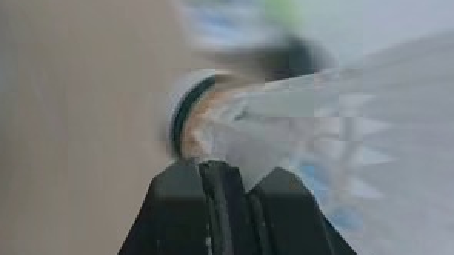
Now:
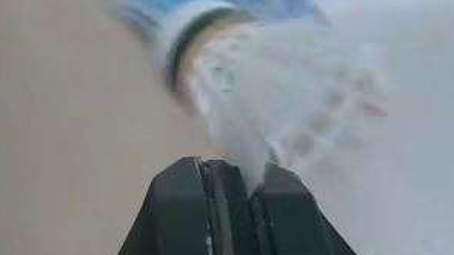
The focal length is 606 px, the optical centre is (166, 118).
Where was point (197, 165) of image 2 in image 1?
on the gripper
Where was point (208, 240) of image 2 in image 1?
on the gripper
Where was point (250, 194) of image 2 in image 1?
on the gripper
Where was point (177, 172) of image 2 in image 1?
on the gripper
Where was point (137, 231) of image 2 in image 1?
on the gripper
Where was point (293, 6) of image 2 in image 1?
out of view
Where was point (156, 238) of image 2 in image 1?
on the gripper
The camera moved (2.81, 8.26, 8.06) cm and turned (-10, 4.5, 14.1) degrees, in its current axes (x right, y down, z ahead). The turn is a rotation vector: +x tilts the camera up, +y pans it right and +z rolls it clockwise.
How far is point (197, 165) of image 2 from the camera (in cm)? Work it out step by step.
In image 1: it moves with the camera, so can't triangulate
Estimated depth: about 8.5 cm
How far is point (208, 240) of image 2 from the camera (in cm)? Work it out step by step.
In image 1: it moves with the camera, so can't triangulate
Estimated depth: about 6.9 cm
